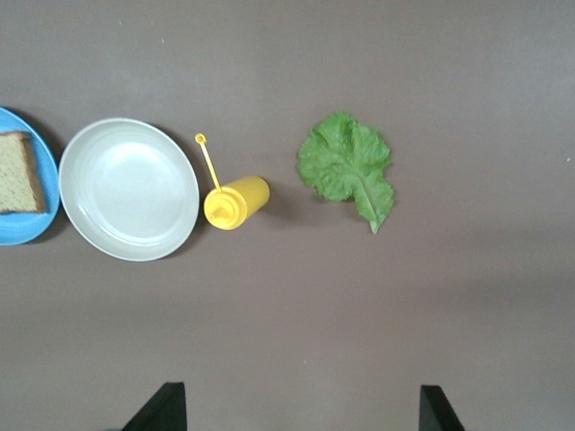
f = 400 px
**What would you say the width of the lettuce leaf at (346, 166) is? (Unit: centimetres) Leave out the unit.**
14.4

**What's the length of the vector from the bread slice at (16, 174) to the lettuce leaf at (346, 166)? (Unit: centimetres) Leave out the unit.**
46.5

